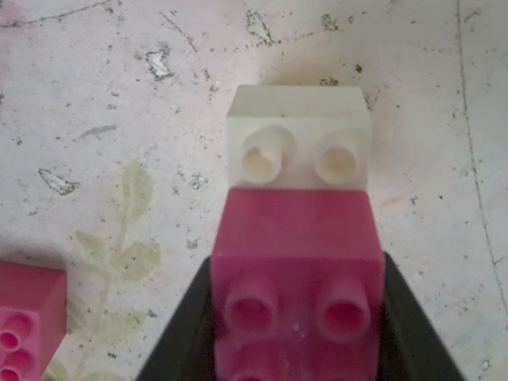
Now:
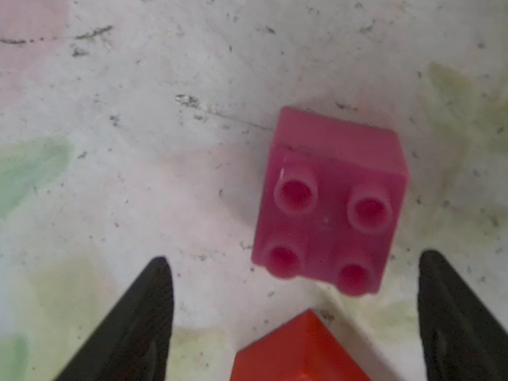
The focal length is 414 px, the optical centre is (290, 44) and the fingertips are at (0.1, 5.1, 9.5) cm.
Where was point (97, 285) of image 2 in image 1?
out of view
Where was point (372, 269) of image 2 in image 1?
[19, 371]
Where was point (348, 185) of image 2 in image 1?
out of view
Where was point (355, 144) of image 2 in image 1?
[15, 292]
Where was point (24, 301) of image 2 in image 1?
out of view
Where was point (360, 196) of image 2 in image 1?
[0, 331]
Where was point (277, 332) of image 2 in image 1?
out of view
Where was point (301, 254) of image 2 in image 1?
out of view
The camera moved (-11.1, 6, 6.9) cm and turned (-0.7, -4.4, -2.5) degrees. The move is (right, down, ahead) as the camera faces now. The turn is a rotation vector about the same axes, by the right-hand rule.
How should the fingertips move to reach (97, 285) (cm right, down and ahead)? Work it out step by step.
Same point in image 1: out of view, so can't triangulate
Estimated depth ≈ 13.3 cm
Right of the camera ≈ -6.2 cm
Down from the camera ≈ 7.2 cm
Offset = (right, down, depth) - fingertips = (-6.2, 7.2, 13.3) - (0.1, 5.1, 9.5) = (-6.3, 2.1, 3.8) cm
Would closing now pinch that exact spot? no
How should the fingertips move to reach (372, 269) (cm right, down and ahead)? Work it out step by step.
Same point in image 1: (19, 371)
Lens distortion: small
Corrected for the turn = (19, 371) rotated by (0.7, 4.4, 2.5) degrees = (52, 337)
Shift in x = 52 - 372 = -320 px
Pixels from centre = 52 - 290 = -238 px
Depth = (focal length × move right - pixels from centre × move ahead) / shift = (414 × (-11.1) - (-238) × 6.9) / (-320) = (-4595.4 - (-1642.2)) / (-320) = -2953.2 / (-320) = 9.2 cm
Right of the camera ≈ 1.8 cm
Down from the camera ≈ 4.7 cm
Offset = (right, down, depth) - fingertips = (1.8, 4.7, 9.2) - (0.1, 5.1, 9.5) = (1.7, -0.4, -0.3) cm
Would closing now pinch that exact spot? yes
